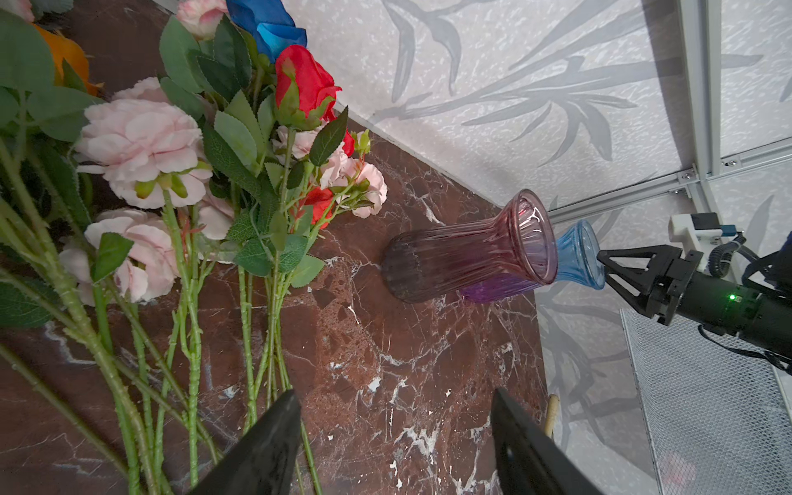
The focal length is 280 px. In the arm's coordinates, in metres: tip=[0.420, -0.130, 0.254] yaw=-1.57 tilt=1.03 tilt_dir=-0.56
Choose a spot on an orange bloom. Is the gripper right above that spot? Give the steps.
Orange bloom: at (67, 45)
Spot straight below the gripper: (220, 374)
Error right in the picture ≈ -0.151 m
Error up in the picture ≈ 0.219 m
Picture right, in the arm's axes = (cos(yaw), sin(yaw)) = (cos(-1.57), sin(-1.57)) = (0.001, -1.000)
Picture up, in the arm's axes = (-sin(yaw), cos(yaw)) = (1.000, 0.001)
Move = error right × picture right + error up × picture up = -0.151 × (0.001, -1.000) + 0.219 × (1.000, 0.001) = (0.219, 0.151) m
Goal = tip + move = (0.420, -0.130) + (0.219, 0.151) = (0.639, 0.021) m
Distance to move = √(0.219² + 0.151²) = 0.266 m
Lined up (within 0.02 m)? 0.266 ≥ 0.02, so no
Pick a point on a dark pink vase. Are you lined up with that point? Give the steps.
Dark pink vase: at (438, 260)
Spot straight below the gripper: (220, 374)
Error right in the picture ≈ 0.197 m
Error up in the picture ≈ 0.120 m
Picture right, in the arm's axes = (cos(yaw), sin(yaw)) = (cos(-1.57), sin(-1.57)) = (0.001, -1.000)
Picture up, in the arm's axes = (-sin(yaw), cos(yaw)) = (1.000, 0.001)
Move = error right × picture right + error up × picture up = 0.197 × (0.001, -1.000) + 0.120 × (1.000, 0.001) = (0.120, -0.197) m
Goal = tip + move = (0.420, -0.130) + (0.120, -0.197) = (0.540, -0.327) m
Distance to move = √(0.120² + (-0.197)²) = 0.231 m
Lined up (within 0.02 m)? 0.231 ≥ 0.02, so no
